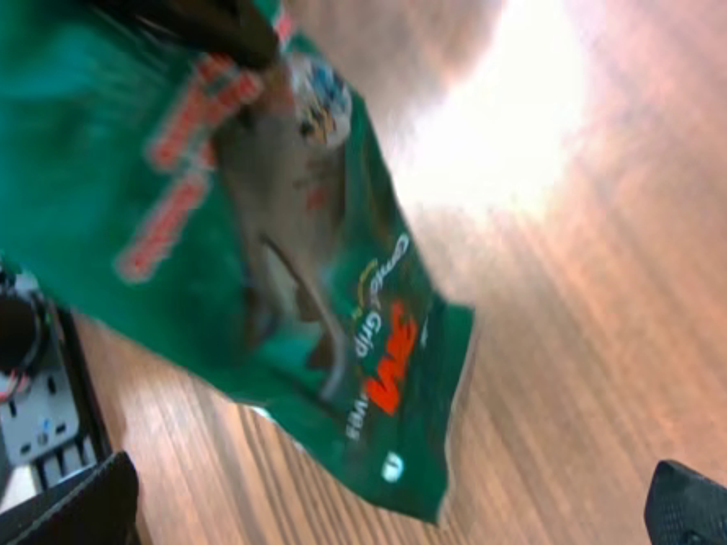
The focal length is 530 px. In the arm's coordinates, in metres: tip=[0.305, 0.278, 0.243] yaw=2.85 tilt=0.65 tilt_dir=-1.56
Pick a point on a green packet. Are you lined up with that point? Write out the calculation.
Green packet: pixel (61, 123)
Spot straight below the gripper: (481, 419)
Gap right in the image ≈ -0.073 m
Gap up in the image ≈ 0.074 m
Image right, in the arm's axes = (cos(yaw), sin(yaw)) = (cos(2.85), sin(2.85)) = (-0.958, 0.287)
Image up, in the arm's axes = (-sin(yaw), cos(yaw)) = (-0.287, -0.958)
Move = gap right · image right + gap up · image up = -0.073 · (-0.958, 0.287) + 0.074 · (-0.287, -0.958) = (0.049, -0.092) m
New position = tip + move = (0.305, 0.278) + (0.049, -0.092) = (0.354, 0.186) m
Distance to move = √(0.049² + (-0.092)²) = 0.104 m
Lined up (within 0.02 m)? 0.104 ≥ 0.02, so no
